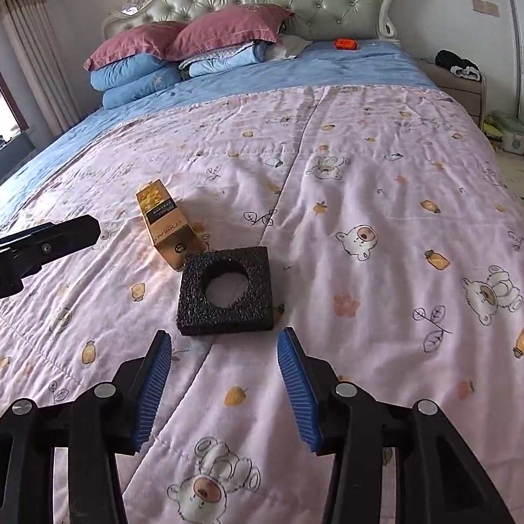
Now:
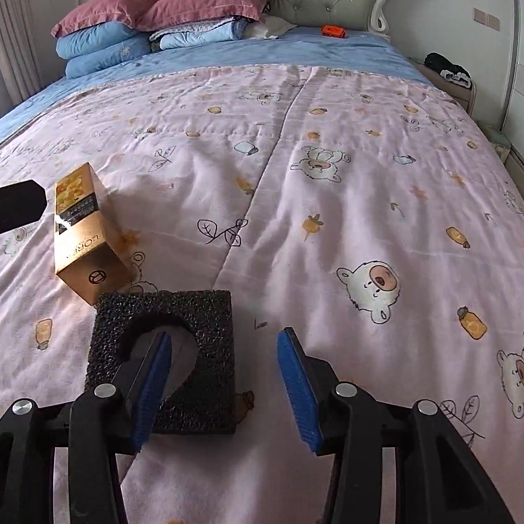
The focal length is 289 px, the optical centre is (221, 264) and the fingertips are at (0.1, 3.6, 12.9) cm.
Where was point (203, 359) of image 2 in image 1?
[251, 285]
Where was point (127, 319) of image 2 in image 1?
[204, 266]
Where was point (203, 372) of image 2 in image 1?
[252, 293]
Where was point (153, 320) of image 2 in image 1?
[219, 268]
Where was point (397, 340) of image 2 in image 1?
[376, 270]
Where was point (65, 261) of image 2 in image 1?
[158, 239]
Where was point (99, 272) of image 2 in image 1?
[182, 245]
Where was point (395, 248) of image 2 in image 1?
[377, 216]
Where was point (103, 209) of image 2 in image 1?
[179, 208]
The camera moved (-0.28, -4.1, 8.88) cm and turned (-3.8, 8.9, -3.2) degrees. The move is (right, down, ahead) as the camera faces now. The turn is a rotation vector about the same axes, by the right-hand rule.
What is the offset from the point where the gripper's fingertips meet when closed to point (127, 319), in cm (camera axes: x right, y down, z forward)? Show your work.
In image 1: (204, 266)
Lens distortion: small
Corrected for the turn = (204, 266) rotated by (3.8, -8.9, 3.2) degrees = (159, 244)
Parallax in y = 244 - 319 = -75 px
Pixels from centre = 244 - 264 = -20 px
Depth = (focal length * move down - pixels from centre * move ahead) / parallax = (289 * (-4.1) - (-20) * 8.88) / (-75) = (-1184.9 - (-177.6)) / (-75) = -1007.3 / (-75) = 13.4 cm
Right of the camera ≈ -4.6 cm
Down from the camera ≈ 2.7 cm
Offset = (right, down, depth) - fingertips = (-4.6, 2.7, 13.4) - (0.1, 3.6, 12.9) = (-4.7, -0.9, 0.5) cm
If I closed now, would that point be between the fingertips? maybe
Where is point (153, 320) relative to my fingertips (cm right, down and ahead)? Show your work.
In image 1: (219, 268)
Lens distortion: small
Corrected for the turn = (219, 268) rotated by (3.8, -8.9, 3.2) degrees = (174, 247)
Parallax in y = 247 - 320 = -73 px
Pixels from centre = 247 - 264 = -17 px
Depth = (focal length * move down - pixels from centre * move ahead) / parallax = (289 * (-4.1) - (-17) * 8.88) / (-73) = (-1184.9 - (-150.96)) / (-73) = -1033.94 / (-73) = 14.2 cm
Right of the camera ≈ -3.5 cm
Down from the camera ≈ 2.8 cm
Offset = (right, down, depth) - fingertips = (-3.5, 2.8, 14.2) - (0.1, 3.6, 12.9) = (-3.6, -0.8, 1.3) cm
If I closed now, would that point be between the fingertips? maybe
